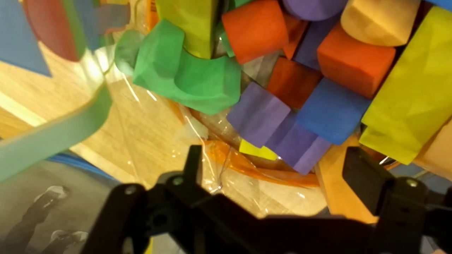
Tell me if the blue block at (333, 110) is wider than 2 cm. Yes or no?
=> yes
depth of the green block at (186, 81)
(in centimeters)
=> ~19.7 cm
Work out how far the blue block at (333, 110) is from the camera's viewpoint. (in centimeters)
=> ~17.8 cm
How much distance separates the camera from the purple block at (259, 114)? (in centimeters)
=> ~18.1 cm
